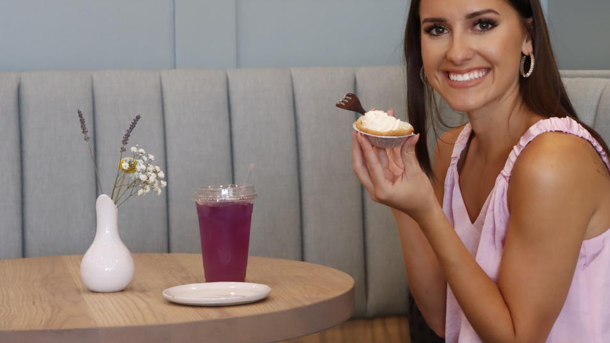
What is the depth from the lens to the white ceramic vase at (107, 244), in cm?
126.1
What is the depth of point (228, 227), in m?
1.323
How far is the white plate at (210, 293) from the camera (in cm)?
118.8
